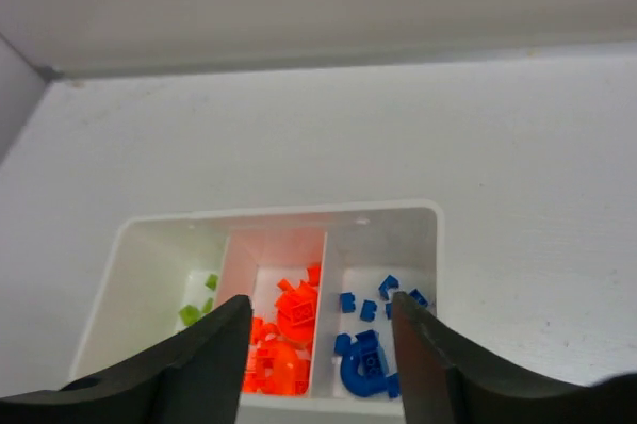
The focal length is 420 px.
To line up with the dark blue lego seen at (368, 314), the gripper must shift right.
Along the gripper's pointing direction, the dark blue lego seen at (368, 314) lies ahead of the fingertips by 4.0 inches.
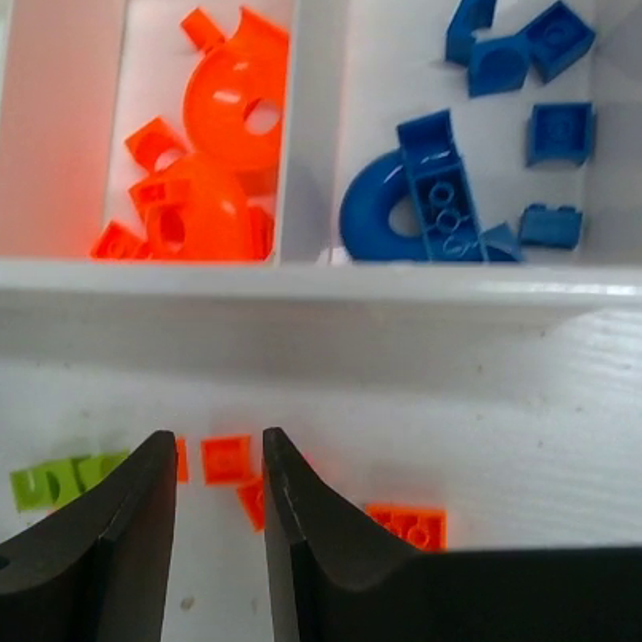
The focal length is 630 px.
To line up with the blue lego seen at (558, 34), the gripper must shift right.
Along the gripper's pointing direction, the blue lego seen at (558, 34) lies ahead of the fingertips by 4.4 inches.
